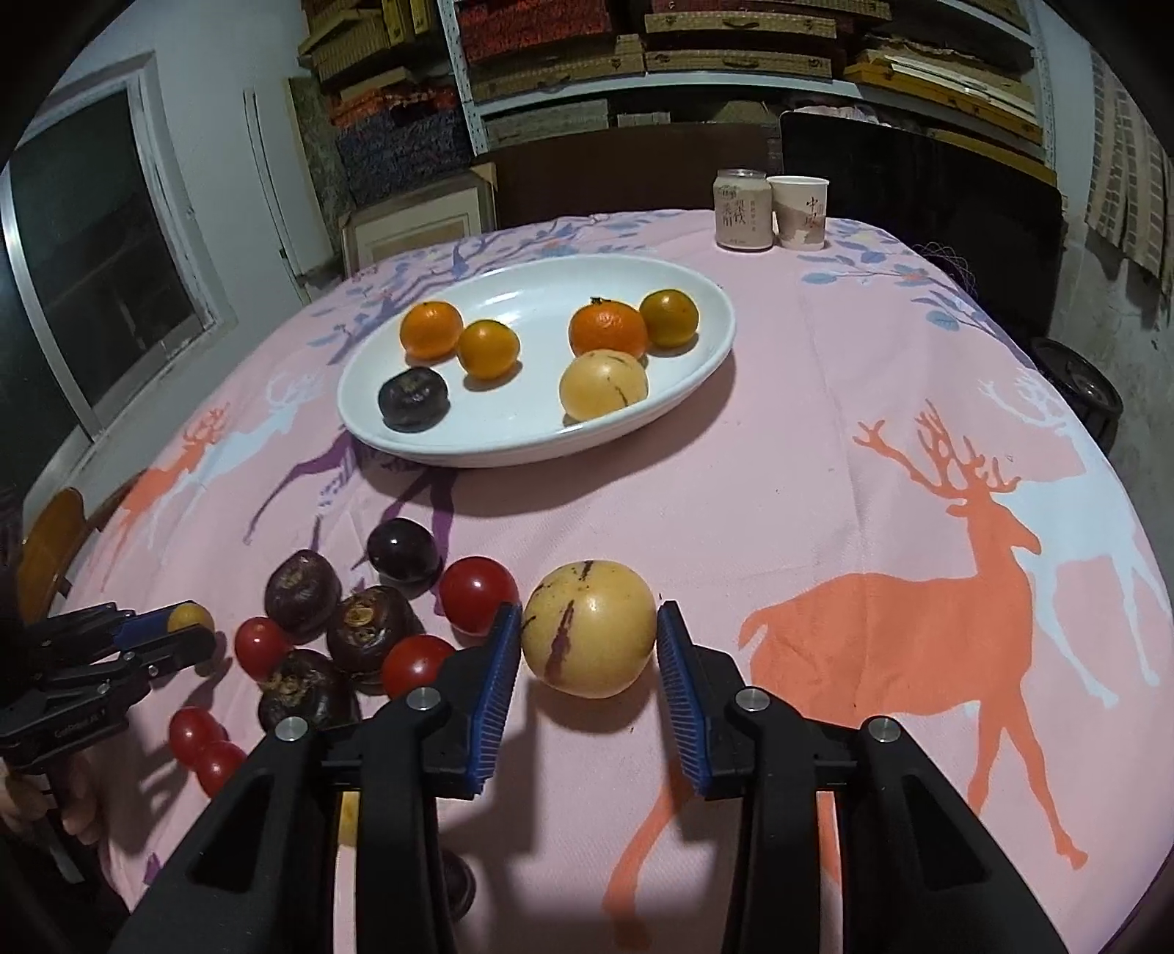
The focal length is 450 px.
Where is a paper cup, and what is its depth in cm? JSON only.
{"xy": [800, 211], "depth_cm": 37.6}
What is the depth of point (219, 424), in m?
0.346
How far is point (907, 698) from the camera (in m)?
0.115
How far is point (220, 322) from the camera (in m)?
0.990
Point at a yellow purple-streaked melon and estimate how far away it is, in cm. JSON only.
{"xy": [590, 637], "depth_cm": 11.4}
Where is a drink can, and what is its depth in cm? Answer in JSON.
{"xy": [744, 210], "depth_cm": 38.5}
